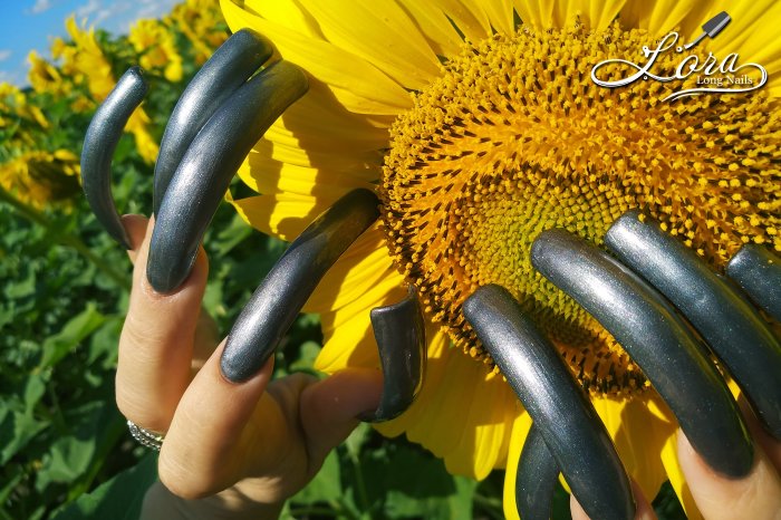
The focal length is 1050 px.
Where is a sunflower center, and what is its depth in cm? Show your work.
Location: (567, 177)
Opposite edges: (383, 204), (778, 147)
Apparent span = √((778 − 383)² + (204 − 147)²) = 399 px
Physical span ≈ 13.5 cm
Distance = focal length × physical span / apparent span = 1050 × 13.5 / 399 = 35.5 cm
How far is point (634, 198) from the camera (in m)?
0.346
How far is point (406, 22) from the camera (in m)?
0.358
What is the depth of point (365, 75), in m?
0.367
